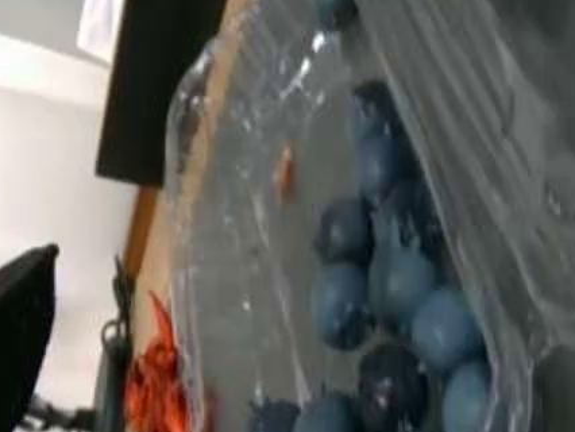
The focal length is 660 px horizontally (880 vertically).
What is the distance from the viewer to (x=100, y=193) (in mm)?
789

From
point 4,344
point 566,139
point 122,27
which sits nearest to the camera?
point 4,344

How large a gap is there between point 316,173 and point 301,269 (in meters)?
0.033

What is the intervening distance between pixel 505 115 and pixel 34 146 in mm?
662

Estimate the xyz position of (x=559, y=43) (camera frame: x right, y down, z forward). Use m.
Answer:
(0.066, -0.031, 0.161)

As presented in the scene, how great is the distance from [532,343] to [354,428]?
0.051 meters

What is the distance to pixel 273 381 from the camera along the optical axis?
312 mm

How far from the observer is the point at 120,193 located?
792 millimetres

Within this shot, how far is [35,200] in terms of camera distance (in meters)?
0.778

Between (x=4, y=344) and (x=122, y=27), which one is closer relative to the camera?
(x=4, y=344)

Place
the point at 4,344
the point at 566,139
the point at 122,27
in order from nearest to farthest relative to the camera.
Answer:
1. the point at 4,344
2. the point at 566,139
3. the point at 122,27

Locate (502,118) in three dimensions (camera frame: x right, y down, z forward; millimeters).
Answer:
(57, -19, 175)

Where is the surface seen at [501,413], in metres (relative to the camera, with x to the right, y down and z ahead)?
(0.047, 0.033, 0.146)

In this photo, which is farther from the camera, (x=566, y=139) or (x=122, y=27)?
(x=122, y=27)

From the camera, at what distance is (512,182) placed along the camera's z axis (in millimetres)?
167

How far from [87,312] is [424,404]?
798 millimetres

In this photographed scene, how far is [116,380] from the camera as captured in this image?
72.9 centimetres

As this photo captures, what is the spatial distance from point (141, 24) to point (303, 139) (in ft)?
0.963

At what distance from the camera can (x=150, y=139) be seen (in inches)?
23.63

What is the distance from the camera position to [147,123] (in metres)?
0.594

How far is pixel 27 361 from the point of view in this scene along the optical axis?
0.348 feet

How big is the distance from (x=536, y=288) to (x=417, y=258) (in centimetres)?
3.3
